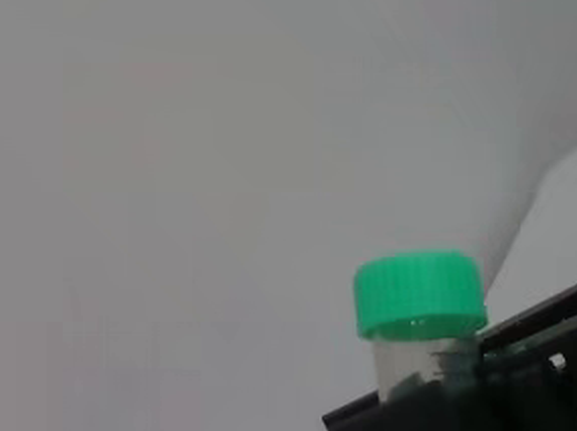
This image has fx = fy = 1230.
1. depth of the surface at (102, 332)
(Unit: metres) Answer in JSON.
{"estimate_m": 0.469}
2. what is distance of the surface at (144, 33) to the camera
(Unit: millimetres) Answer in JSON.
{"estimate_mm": 509}
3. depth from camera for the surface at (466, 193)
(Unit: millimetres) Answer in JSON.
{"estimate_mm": 657}
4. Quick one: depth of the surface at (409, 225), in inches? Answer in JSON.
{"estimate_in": 24.4}
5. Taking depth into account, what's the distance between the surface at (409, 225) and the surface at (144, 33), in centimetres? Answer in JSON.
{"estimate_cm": 18.1}
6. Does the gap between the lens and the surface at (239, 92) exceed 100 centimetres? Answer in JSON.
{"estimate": false}
